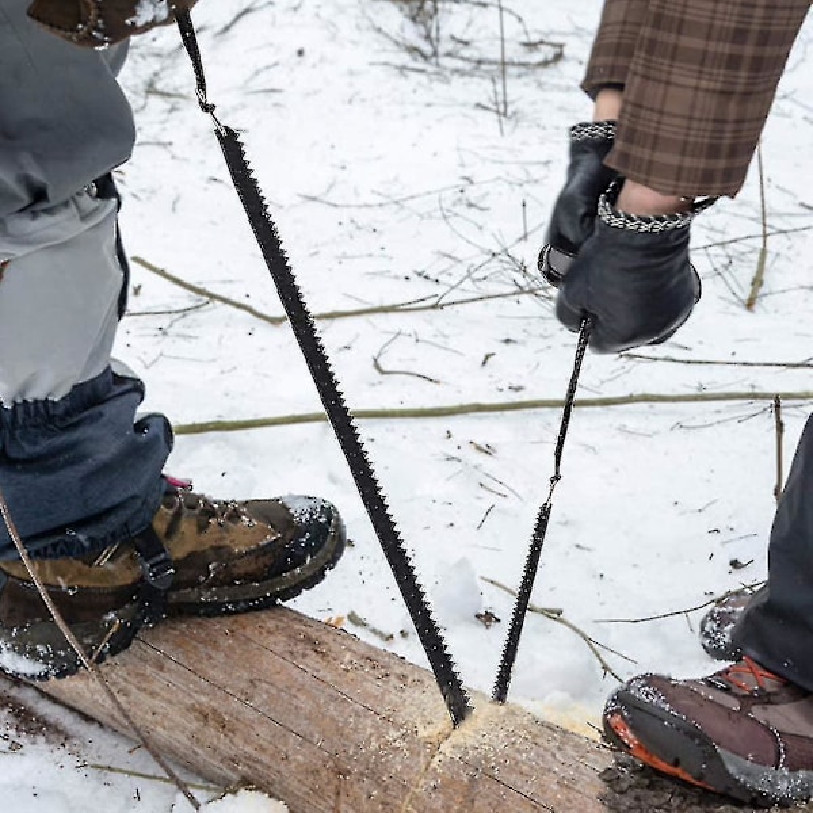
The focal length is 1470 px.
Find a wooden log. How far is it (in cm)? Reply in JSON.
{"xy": [331, 722], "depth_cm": 134.7}
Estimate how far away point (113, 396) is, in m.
1.391
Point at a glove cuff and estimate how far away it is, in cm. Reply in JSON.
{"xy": [645, 220], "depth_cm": 114.1}
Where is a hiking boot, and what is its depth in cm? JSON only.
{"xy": [724, 625], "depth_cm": 142.8}
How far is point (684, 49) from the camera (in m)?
1.098
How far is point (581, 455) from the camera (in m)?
1.899
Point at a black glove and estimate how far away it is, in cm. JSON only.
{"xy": [630, 278], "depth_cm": 116.6}
